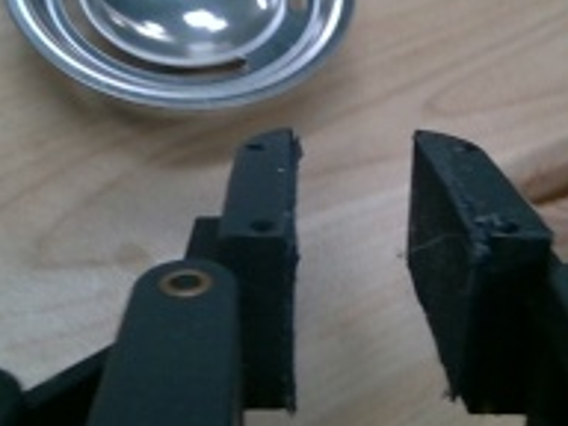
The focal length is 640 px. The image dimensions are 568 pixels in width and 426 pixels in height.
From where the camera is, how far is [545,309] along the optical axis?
0.234ft

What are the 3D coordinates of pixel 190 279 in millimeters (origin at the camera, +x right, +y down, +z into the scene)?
(-10, 7, 72)

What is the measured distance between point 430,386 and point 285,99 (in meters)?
0.065

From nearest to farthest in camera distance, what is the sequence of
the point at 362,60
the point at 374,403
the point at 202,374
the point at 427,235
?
the point at 202,374 → the point at 427,235 → the point at 374,403 → the point at 362,60

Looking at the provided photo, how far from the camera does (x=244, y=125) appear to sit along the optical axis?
13.4cm

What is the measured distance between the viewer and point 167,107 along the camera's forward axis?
11.9 centimetres

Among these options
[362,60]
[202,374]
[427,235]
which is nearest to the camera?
[202,374]

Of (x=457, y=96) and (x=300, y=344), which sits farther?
(x=457, y=96)

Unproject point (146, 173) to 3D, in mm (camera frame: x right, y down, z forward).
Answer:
(-27, -8, 125)

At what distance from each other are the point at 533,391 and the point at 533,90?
0.321 feet

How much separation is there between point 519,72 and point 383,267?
0.066m

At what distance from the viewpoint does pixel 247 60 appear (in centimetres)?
12.9

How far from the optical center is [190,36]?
129 mm

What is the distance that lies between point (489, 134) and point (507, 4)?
0.145 ft

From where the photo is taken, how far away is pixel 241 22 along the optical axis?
133 millimetres

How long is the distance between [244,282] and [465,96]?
0.308 feet

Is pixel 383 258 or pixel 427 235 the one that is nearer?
pixel 427 235

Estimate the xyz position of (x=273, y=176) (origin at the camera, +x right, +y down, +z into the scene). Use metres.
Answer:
(-0.001, -0.005, 0.085)

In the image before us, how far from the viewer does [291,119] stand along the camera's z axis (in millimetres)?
137

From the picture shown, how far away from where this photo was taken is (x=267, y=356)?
0.255 feet

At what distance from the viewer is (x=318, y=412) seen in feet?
0.363

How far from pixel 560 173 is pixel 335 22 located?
5.5 centimetres
